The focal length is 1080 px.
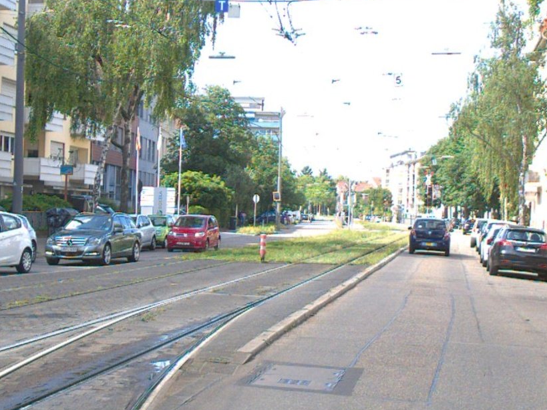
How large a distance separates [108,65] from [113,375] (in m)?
34.6

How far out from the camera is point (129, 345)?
1185 cm

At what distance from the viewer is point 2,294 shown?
58.0 feet

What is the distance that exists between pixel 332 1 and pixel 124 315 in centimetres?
1364

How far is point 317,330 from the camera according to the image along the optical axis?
14.3m

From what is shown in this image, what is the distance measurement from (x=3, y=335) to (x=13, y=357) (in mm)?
1639

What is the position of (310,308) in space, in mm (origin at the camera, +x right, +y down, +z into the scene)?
(561, 1509, 16650)

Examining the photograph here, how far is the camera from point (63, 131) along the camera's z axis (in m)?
64.2

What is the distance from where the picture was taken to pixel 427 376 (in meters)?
10.9

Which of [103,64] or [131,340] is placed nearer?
[131,340]

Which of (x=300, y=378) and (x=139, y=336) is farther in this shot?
(x=139, y=336)

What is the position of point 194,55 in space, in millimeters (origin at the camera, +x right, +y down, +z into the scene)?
(-3497, -6288, 47542)

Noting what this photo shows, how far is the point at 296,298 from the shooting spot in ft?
61.9

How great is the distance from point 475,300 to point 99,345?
10753 mm

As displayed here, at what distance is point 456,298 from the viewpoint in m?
21.6

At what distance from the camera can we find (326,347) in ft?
40.9

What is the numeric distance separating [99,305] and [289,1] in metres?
12.7

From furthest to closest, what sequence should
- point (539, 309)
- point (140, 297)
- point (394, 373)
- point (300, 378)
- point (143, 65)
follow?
point (143, 65)
point (539, 309)
point (140, 297)
point (394, 373)
point (300, 378)

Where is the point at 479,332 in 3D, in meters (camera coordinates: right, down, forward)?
(2.81, 1.67, 15.09)

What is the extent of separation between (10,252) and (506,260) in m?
14.7

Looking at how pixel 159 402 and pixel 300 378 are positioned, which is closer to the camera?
pixel 159 402

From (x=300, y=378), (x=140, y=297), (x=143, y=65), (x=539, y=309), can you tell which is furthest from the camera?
(x=143, y=65)

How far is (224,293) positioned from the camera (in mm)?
19407
